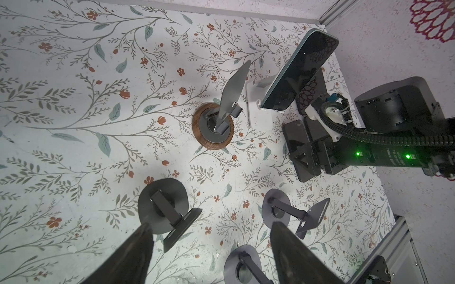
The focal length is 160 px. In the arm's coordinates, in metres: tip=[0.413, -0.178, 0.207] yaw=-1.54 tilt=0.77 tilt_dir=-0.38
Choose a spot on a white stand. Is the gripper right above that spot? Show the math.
White stand: at (253, 103)
Where the gripper would land: (170, 198)
Error right in the picture ≈ 0.180 m
Error up in the picture ≈ 0.195 m
Picture right, in the arm's axes = (cos(yaw), sin(yaw)) = (cos(-1.54), sin(-1.54)) = (0.031, -1.000)
Picture up, in the arm's axes = (-sin(yaw), cos(yaw)) = (1.000, 0.031)
Move = error right × picture right + error up × picture up = 0.180 × (0.031, -1.000) + 0.195 × (1.000, 0.031) = (0.201, -0.174) m
Target = tip + move = (0.413, -0.178) + (0.201, -0.174) = (0.614, -0.352) m
Distance to move = √(0.201² + (-0.174)²) = 0.266 m
Lined up (within 0.02 m)? 0.266 ≥ 0.02, so no
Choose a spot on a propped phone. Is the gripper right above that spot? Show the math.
Propped phone: at (300, 71)
Where the gripper would land: (170, 198)
Error right in the picture ≈ 0.203 m
Error up in the picture ≈ 0.207 m
Picture right, in the arm's axes = (cos(yaw), sin(yaw)) = (cos(-1.54), sin(-1.54)) = (0.031, -1.000)
Picture up, in the arm's axes = (-sin(yaw), cos(yaw)) = (1.000, 0.031)
Move = error right × picture right + error up × picture up = 0.203 × (0.031, -1.000) + 0.207 × (1.000, 0.031) = (0.213, -0.197) m
Target = tip + move = (0.413, -0.178) + (0.213, -0.197) = (0.626, -0.375) m
Distance to move = √(0.213² + (-0.197)²) = 0.290 m
Lined up (within 0.02 m)? 0.290 ≥ 0.02, so no
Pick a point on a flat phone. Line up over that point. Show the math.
Flat phone: at (292, 137)
Where the gripper would land: (170, 198)
Error right in the picture ≈ 0.304 m
Error up in the picture ≈ 0.128 m
Picture right, in the arm's axes = (cos(yaw), sin(yaw)) = (cos(-1.54), sin(-1.54)) = (0.031, -1.000)
Picture up, in the arm's axes = (-sin(yaw), cos(yaw)) = (1.000, 0.031)
Move = error right × picture right + error up × picture up = 0.304 × (0.031, -1.000) + 0.128 × (1.000, 0.031) = (0.137, -0.300) m
Target = tip + move = (0.413, -0.178) + (0.137, -0.300) = (0.550, -0.478) m
Distance to move = √(0.137² + (-0.300)²) = 0.330 m
Already lined up (within 0.02 m)? 0.330 ≥ 0.02, so no
